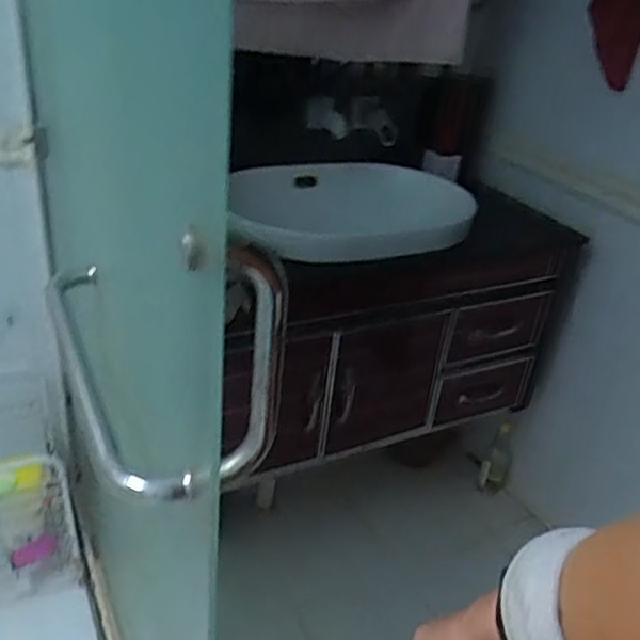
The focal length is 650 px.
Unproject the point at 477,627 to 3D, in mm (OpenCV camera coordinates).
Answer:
(127, 248, 525)

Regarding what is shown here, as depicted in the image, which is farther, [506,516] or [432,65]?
[506,516]

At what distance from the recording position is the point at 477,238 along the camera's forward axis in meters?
1.40

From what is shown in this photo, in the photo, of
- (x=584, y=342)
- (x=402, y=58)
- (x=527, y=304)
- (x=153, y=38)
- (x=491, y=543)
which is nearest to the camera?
(x=153, y=38)

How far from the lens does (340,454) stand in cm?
141.4

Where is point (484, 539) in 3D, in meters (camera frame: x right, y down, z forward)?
(0.459, 0.610, 1.812)

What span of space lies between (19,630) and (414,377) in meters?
1.00

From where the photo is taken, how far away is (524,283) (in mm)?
1433

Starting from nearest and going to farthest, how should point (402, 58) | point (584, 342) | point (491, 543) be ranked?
point (402, 58)
point (584, 342)
point (491, 543)

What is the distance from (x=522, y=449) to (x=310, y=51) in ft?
3.66

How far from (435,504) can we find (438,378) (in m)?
0.53

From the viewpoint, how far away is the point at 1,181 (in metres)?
1.30

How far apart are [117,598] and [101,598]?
3.43 inches

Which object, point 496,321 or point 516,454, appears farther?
point 516,454

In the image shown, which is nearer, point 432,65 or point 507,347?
point 432,65

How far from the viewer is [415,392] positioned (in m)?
1.44

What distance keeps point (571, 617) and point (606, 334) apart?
129.4 centimetres

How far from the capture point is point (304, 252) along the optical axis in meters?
1.18

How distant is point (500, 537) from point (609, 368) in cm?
56.5

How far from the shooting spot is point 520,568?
46.2cm

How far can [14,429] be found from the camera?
151.8 cm

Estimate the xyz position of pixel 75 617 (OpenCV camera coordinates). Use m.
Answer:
(-0.543, 0.658, 1.443)

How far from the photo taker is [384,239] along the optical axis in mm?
1216
